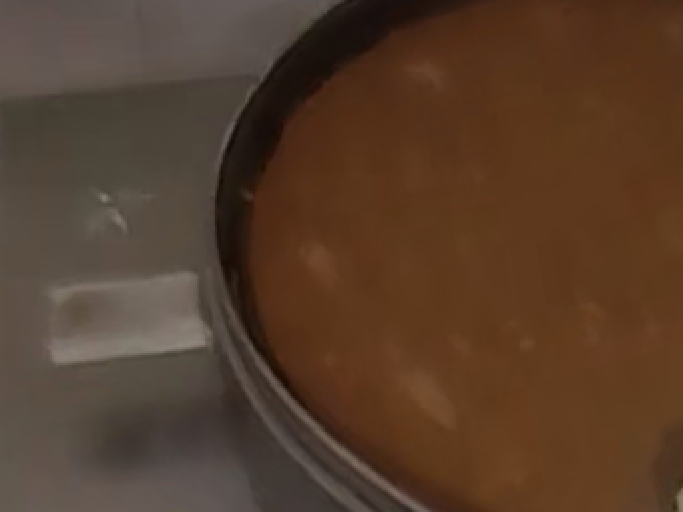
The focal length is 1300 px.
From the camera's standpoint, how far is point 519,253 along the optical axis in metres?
0.671

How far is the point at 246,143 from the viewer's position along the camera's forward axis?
2.306 ft

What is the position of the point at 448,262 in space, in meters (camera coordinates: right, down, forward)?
(0.056, 0.003, 0.664)

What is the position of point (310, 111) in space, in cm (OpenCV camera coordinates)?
(-1.6, -7.7, 69.1)

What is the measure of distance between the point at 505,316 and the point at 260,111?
179 mm

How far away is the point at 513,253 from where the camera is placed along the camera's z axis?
669 millimetres

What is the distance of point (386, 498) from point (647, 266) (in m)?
0.213

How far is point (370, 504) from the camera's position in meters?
0.553

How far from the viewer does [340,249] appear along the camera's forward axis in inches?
25.57

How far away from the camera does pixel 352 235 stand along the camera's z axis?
0.654m

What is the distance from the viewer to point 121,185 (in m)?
1.115

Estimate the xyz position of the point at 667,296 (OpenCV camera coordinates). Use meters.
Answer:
(0.171, 0.021, 0.669)

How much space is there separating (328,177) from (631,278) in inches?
6.59

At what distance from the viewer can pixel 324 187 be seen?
2.161 feet

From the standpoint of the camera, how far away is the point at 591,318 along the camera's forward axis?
0.663 meters
